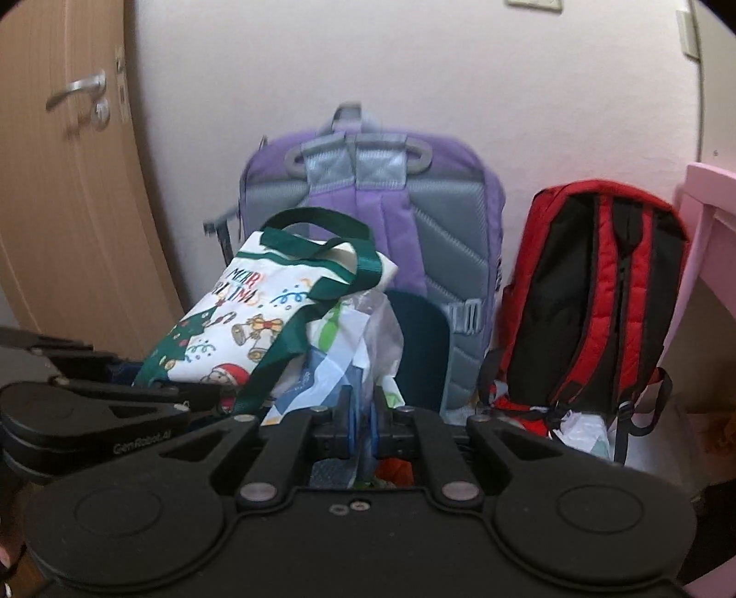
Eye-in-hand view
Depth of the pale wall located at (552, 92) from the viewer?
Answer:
about 0.339 meters
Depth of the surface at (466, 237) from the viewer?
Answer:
about 0.334 meters
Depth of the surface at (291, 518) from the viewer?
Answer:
about 0.049 meters
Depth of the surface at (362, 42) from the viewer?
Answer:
about 0.377 meters
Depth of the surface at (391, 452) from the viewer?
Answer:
about 0.091 meters
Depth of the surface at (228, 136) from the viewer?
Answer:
about 0.510 meters
